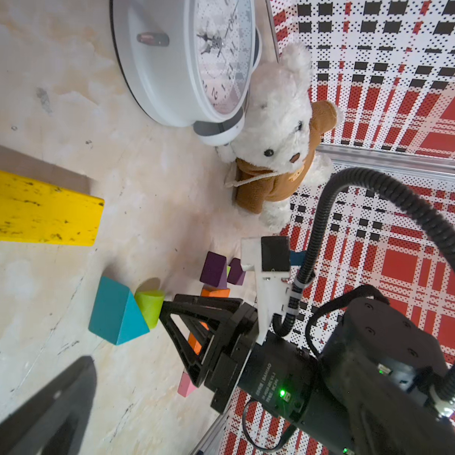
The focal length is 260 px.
To aim at the alarm clock at 185,44, where should the TCP go, across and up or down, in centimetres? Just the number. Positive means right and down.
(-1.9, -10.8)
To aim at the teddy bear, where should the TCP go, across and up or down, in centimetres? Just the number. Positive means right and down.
(6.4, -2.5)
The teddy bear is how far from the camera, in centimetres? Just the number.
30.2
How far in front of the tool tip does the alarm clock at 185,44 sit along the approach axis, ignoring sideways offset, in centimetres? Just the number.
11.3
